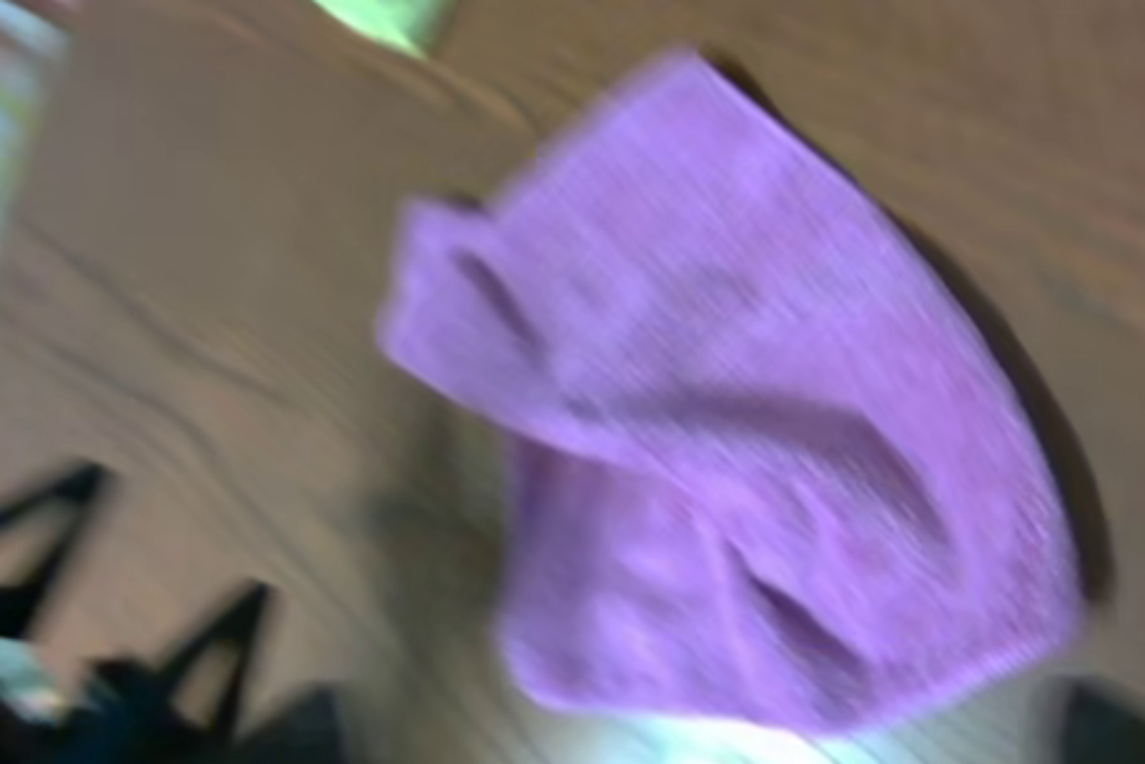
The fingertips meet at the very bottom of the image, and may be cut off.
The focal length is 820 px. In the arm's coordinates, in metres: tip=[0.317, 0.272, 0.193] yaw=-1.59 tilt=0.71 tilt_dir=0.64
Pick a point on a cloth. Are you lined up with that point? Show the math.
Cloth: pixel (792, 552)
Going straight down, the gripper lands at: (971, 612)
Gap right in the image ≈ -0.063 m
Gap up in the image ≈ 0.020 m
Image right, in the arm's axes = (cos(yaw), sin(yaw)) = (cos(-1.59), sin(-1.59)) = (-0.019, -1.000)
Image up, in the arm's axes = (-sin(yaw), cos(yaw)) = (1.000, -0.019)
Move = gap right × image right + gap up × image up = -0.063 × (-0.019, -1.000) + 0.020 × (1.000, -0.019) = (0.021, 0.063) m
Target = tip + move = (0.317, 0.272) + (0.021, 0.063) = (0.338, 0.335) m
Distance to move = √(0.021² + 0.063²) = 0.066 m
Lined up (within 0.02 m)? 0.066 ≥ 0.02, so no
